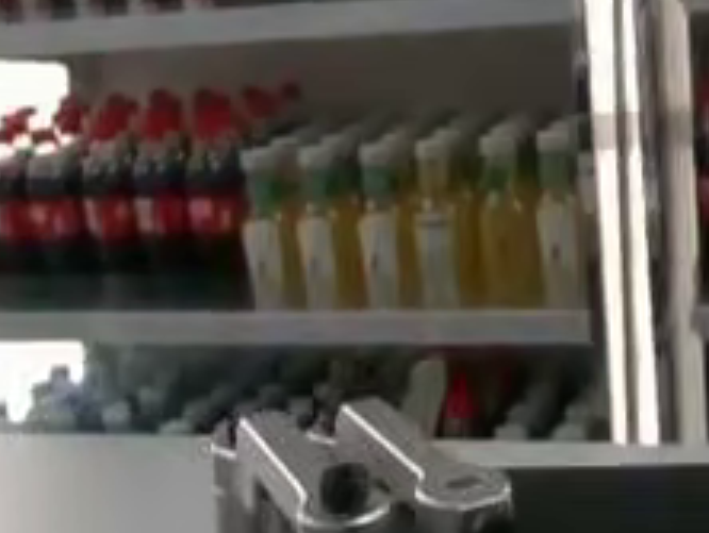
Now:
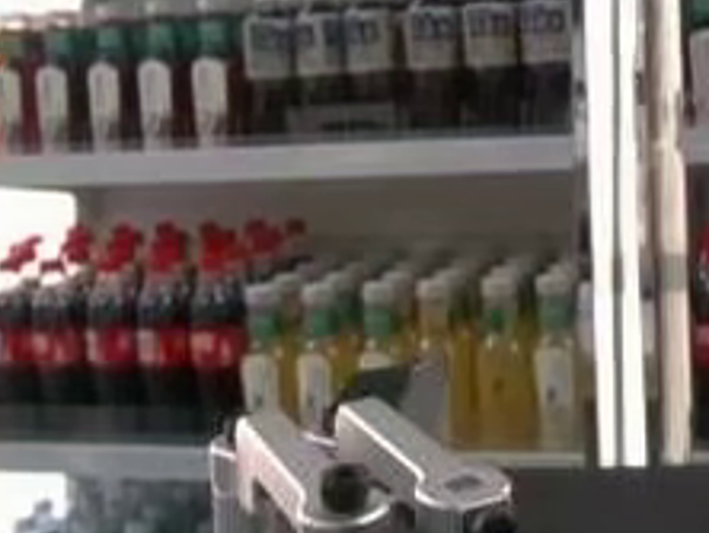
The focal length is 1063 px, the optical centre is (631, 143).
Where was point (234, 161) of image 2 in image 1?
[222, 23]
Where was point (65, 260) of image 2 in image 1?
[57, 130]
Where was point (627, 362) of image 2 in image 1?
[631, 220]
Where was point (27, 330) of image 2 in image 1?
[24, 202]
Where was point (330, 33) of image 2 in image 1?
out of view
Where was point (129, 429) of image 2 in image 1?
[135, 296]
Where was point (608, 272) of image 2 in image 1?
[609, 129]
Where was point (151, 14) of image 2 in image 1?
out of view
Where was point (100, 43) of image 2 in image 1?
out of view
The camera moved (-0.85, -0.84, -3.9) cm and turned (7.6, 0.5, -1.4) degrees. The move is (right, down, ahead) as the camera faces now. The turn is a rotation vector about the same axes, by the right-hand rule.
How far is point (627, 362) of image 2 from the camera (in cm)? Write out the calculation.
Same point in image 1: (631, 220)
Lens distortion: small
Corrected for the turn = (631, 220) rotated by (-7.6, -0.5, 1.4) degrees = (618, 364)
Disparity in x = 618 - 627 = -9 px, too small to triangulate
Depth ≈ 108.1 cm
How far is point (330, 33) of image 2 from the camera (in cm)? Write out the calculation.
Same point in image 1: out of view, so can't triangulate
Depth ≈ 130.5 cm
